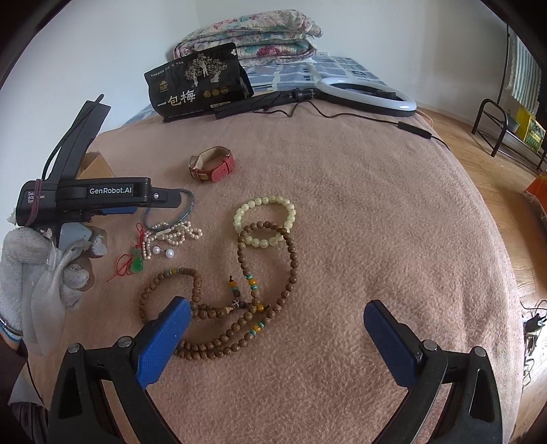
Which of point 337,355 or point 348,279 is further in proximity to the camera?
point 348,279

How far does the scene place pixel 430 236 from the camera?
0.172 m

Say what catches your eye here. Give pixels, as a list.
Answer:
- long brown wooden bead necklace [255,293]

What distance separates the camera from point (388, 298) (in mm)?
147

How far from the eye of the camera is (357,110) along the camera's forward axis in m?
0.344

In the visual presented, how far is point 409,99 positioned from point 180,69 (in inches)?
21.00

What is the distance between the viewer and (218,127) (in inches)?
13.49

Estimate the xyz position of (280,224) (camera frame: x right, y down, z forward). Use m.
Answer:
(0.005, -0.011, 0.191)

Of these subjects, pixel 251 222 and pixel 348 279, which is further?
pixel 251 222

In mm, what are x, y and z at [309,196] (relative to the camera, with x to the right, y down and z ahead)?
(36, -43, 215)

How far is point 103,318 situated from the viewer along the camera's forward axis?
0.154m

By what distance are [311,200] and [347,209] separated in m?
0.038

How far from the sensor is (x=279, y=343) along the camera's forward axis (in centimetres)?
14.0

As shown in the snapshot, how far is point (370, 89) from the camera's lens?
447 millimetres

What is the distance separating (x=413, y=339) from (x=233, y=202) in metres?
0.202

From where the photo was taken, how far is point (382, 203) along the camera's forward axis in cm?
20.1

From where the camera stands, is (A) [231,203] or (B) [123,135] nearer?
(A) [231,203]

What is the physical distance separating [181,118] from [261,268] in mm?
444
